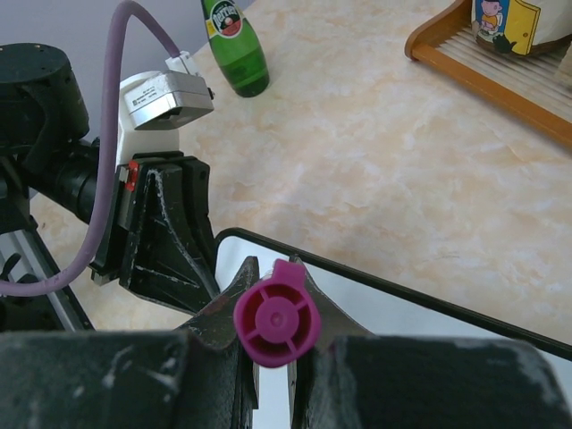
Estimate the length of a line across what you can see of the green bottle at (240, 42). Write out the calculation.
Actual size ≈ 6.5 cm
Edge pixels: (214, 53), (257, 36)
Apparent size = √((257 − 214)² + (53 − 36)²) = 46 px
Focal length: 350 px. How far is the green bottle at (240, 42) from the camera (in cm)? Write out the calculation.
Distance from the camera = focal length × actual size / apparent size = 350 × 6.5 / 46 = 49.5 cm
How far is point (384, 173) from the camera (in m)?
0.40
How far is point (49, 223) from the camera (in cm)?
53.6
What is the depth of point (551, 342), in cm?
15.8
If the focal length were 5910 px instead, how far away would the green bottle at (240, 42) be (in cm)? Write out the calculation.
Distance from the camera = focal length × actual size / apparent size = 5910 × 6.5 / 46 = 835.1 cm
